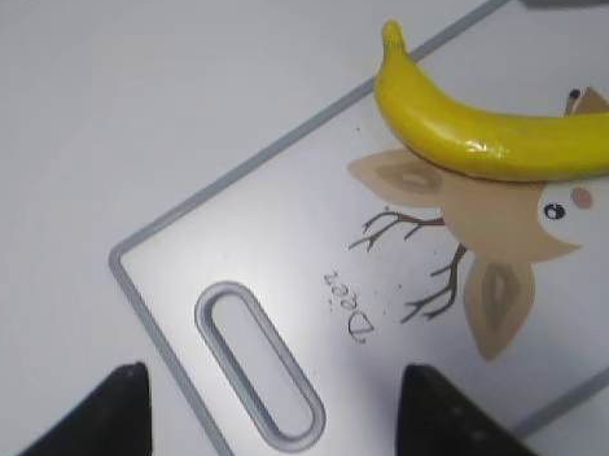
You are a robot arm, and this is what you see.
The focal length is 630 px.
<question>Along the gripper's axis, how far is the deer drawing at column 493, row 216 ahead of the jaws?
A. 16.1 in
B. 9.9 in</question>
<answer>B</answer>
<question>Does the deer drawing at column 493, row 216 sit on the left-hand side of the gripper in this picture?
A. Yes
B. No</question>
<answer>B</answer>
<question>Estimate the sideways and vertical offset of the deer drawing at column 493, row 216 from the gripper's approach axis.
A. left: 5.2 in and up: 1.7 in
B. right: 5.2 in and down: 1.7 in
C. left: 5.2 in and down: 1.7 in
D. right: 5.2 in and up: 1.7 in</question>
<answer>B</answer>
